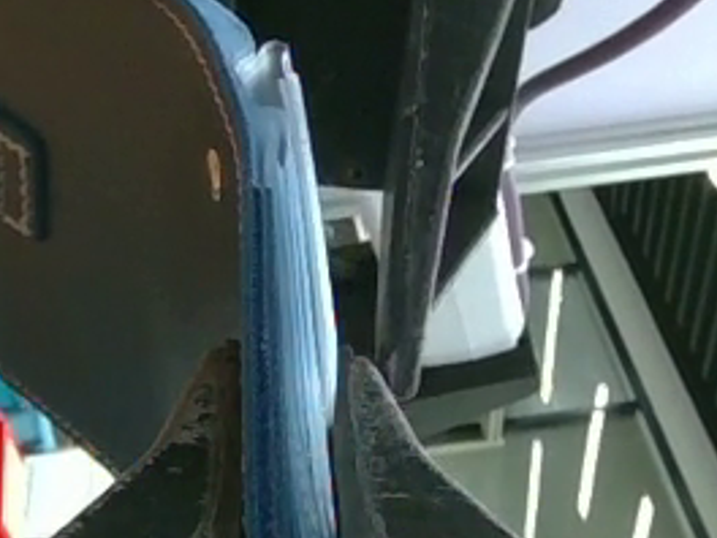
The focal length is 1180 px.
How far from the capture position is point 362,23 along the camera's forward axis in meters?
0.234

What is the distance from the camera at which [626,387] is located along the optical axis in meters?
4.427

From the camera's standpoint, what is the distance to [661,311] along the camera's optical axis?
15.207ft

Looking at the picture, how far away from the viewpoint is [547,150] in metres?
0.867

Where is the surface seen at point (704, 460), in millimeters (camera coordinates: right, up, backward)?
(1230, -681, -4268)

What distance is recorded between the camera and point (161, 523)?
8.9 cm

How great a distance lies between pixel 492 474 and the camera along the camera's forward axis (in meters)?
4.627

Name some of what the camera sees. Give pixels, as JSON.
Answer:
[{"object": "open card holder", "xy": [85, 196]}]

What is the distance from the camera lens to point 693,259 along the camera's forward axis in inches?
173.71

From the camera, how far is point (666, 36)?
818 mm

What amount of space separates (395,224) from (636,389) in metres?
4.345

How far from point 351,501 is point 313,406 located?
1.1cm

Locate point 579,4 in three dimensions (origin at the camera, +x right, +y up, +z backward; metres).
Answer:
(0.147, 0.177, -0.787)
